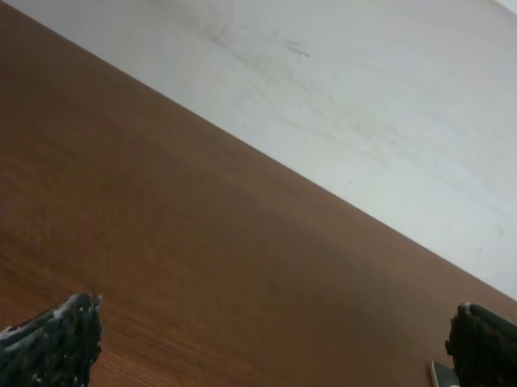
Q: What's the distance between the gripper's fingertips and the phone? (Unit: millimeters) Roughly is fine.
A: 394
